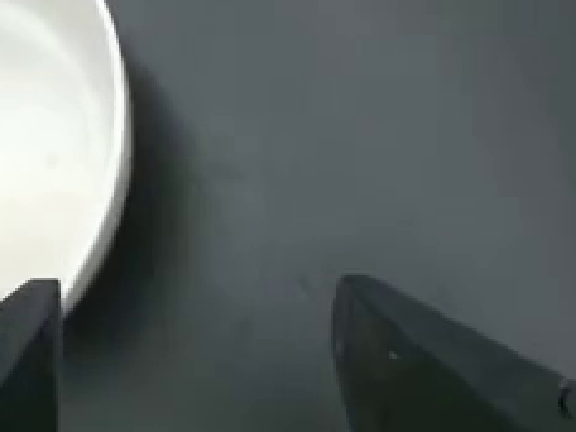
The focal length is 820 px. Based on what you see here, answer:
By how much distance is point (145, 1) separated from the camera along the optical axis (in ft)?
0.88

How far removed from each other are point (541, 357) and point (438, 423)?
0.574ft

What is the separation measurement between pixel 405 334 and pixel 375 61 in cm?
18.3

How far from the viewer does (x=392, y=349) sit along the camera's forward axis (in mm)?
90

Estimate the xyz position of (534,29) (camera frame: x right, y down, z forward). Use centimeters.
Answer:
(7.2, -5.7, 26.2)

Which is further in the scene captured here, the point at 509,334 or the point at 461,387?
the point at 509,334

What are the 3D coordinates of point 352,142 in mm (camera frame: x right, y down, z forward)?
(18, -23, 258)

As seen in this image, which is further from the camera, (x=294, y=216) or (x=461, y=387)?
(x=294, y=216)

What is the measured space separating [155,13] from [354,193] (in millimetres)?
88

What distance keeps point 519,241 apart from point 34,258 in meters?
0.14

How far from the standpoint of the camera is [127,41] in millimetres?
265

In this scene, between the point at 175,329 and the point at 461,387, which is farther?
the point at 175,329

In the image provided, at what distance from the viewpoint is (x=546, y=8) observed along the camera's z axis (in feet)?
0.86

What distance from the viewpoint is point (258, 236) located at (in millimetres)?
254

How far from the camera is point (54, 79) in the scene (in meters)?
0.26

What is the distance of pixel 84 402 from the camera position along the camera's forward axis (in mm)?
247

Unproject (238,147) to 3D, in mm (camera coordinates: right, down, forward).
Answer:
(-16, -22, 258)

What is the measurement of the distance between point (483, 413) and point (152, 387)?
0.608ft

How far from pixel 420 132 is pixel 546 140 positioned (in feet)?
0.12

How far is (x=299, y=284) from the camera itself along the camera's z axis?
0.826 ft

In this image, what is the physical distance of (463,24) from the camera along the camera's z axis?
0.26 meters
